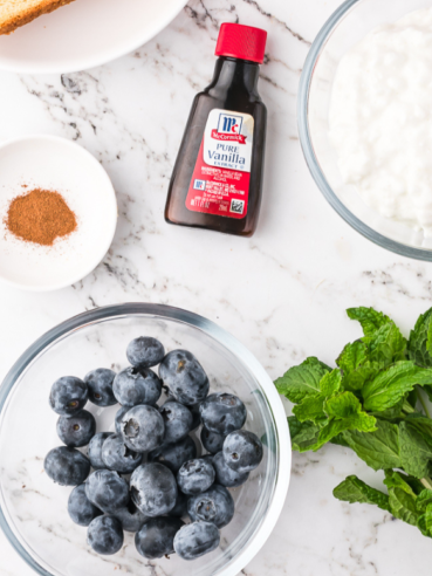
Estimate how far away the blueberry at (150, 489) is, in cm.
65.6
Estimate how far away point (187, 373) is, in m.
0.674
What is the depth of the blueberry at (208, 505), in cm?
66.5
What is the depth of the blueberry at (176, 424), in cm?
67.1
